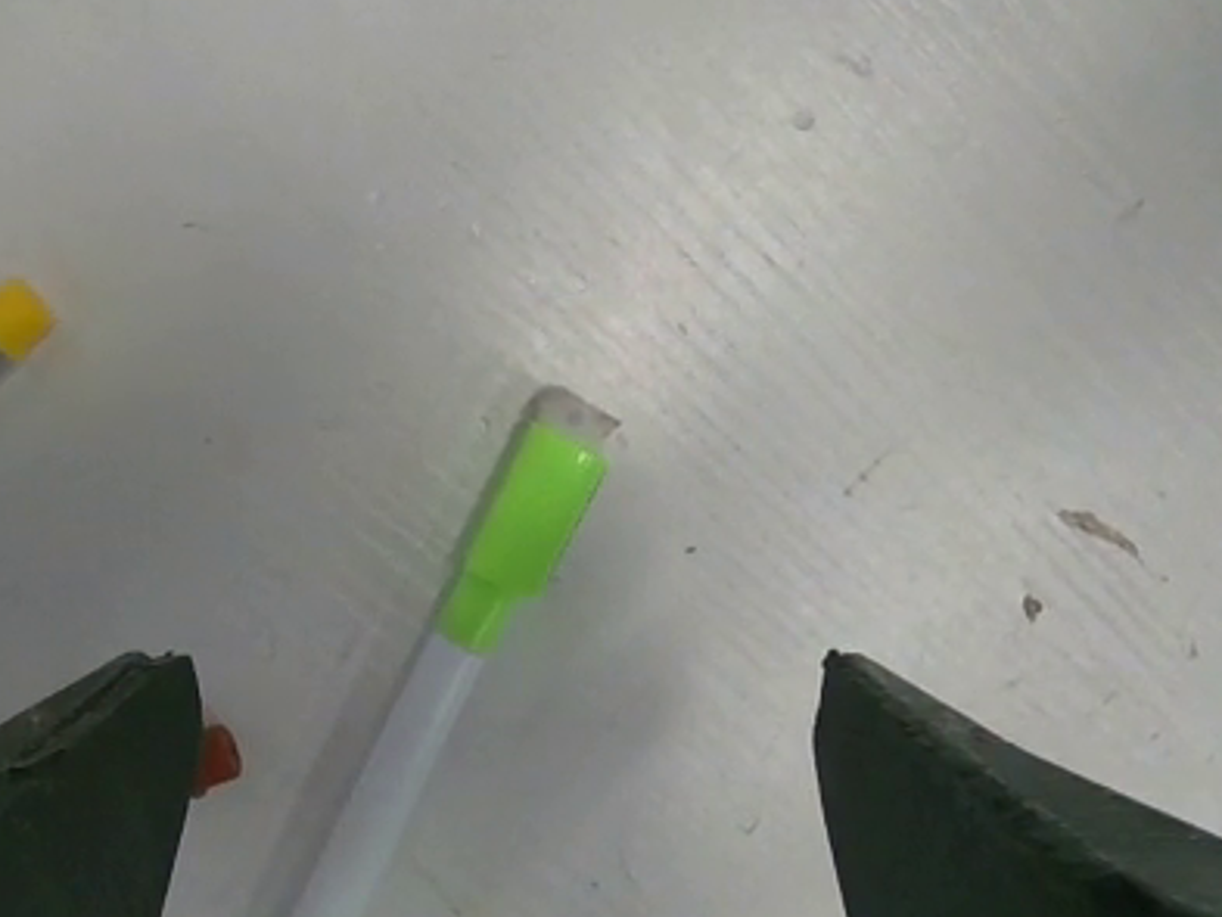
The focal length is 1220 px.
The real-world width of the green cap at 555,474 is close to 1.3 cm.
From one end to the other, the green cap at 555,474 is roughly 4.0 cm.
